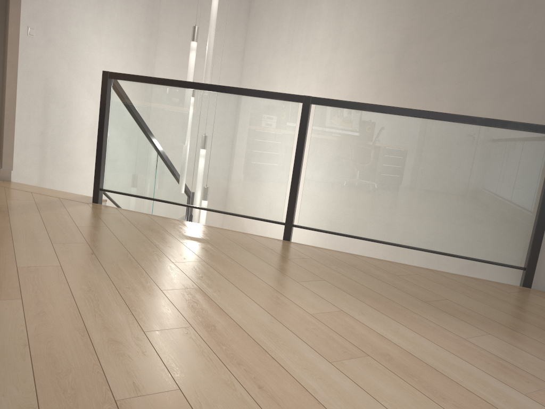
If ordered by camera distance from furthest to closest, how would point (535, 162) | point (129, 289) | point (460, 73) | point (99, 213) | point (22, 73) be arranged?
point (22, 73) → point (460, 73) → point (99, 213) → point (535, 162) → point (129, 289)

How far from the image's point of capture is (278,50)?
5.81 meters

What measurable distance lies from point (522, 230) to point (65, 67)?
4.08 metres

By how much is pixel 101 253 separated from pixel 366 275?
1.47 m

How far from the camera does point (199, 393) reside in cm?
133

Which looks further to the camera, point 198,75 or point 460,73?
point 198,75

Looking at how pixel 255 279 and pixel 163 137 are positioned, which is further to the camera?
pixel 163 137

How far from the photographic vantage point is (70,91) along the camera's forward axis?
4567mm

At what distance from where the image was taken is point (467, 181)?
299 centimetres

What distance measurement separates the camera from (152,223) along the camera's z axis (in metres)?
3.25

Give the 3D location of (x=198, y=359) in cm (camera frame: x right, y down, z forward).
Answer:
(-24, 50, 152)

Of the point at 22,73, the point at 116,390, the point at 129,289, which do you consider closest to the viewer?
the point at 116,390

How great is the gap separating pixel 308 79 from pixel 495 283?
3103mm

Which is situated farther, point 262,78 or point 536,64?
point 262,78

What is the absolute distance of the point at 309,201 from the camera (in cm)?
326

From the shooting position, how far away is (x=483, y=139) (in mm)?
2939

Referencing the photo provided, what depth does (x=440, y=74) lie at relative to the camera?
146 inches

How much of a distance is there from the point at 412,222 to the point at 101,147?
7.66 feet

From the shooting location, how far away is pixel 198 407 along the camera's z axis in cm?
127

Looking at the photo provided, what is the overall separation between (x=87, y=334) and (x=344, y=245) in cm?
331

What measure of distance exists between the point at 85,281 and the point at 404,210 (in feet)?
6.59

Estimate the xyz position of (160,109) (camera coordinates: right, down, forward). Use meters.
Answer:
(-0.81, -0.69, 3.45)

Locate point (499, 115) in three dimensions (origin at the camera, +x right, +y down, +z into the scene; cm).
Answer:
(157, -61, 327)
